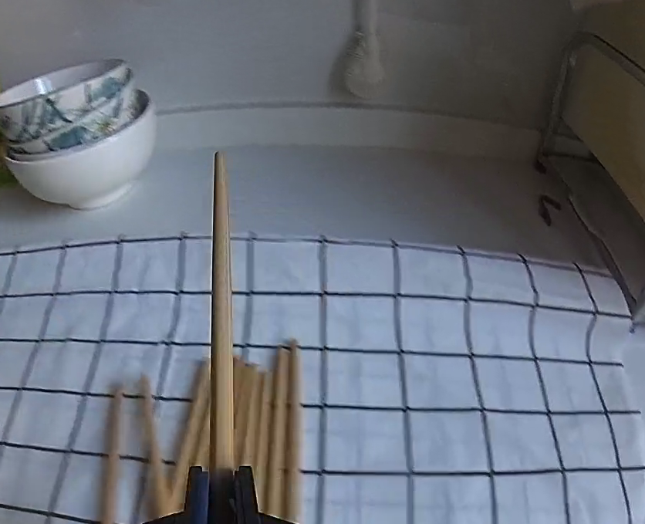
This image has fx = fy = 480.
Q1. At what distance from the camera does the surface at (340, 172) appear?
a) 681 mm
b) 273 mm
c) 1076 mm
d) 431 mm
A1. d) 431 mm

Q2. Measure the straight-line distance from the surface at (300, 346) to the surface at (548, 438).
a) 87 mm
b) 47 mm
c) 162 mm
A2. c) 162 mm

Q3. Is the surface at (300, 346) in excess of 380 mm from the lens?
a) No
b) Yes
A3. a) No

Q4. What's the distance from my viewpoint to the surface at (548, 438)?
a) 245 mm
b) 66 mm
c) 158 mm
d) 102 mm
A4. a) 245 mm

